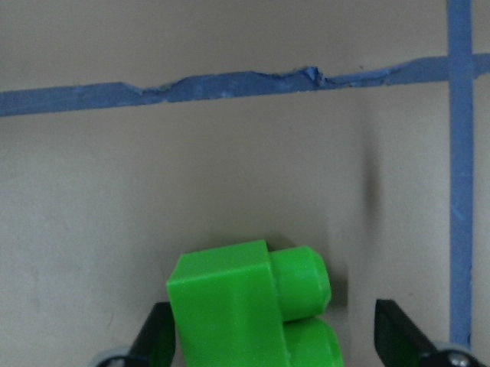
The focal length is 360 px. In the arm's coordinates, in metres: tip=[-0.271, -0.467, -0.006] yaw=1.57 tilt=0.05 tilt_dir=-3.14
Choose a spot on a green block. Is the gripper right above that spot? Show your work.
Green block: at (233, 294)
Going straight down, the gripper lands at: (272, 311)
Offset right in the image ~ -0.015 m
Offset up in the image ~ 0.021 m
Image right, in the arm's axes = (cos(yaw), sin(yaw)) = (cos(1.57), sin(1.57)) = (0.001, 1.000)
Image up, in the arm's axes = (-sin(yaw), cos(yaw)) = (-1.000, 0.001)
Move = offset right * image right + offset up * image up = -0.015 * (0.001, 1.000) + 0.021 * (-1.000, 0.001) = (-0.021, -0.015) m
New position = tip + move = (-0.271, -0.467) + (-0.021, -0.015) = (-0.292, -0.482) m
Distance to move = sqrt((-0.021)**2 + (-0.015)**2) = 0.026 m
Lined up (within 0.02 m)? 0.026 >= 0.02, so no
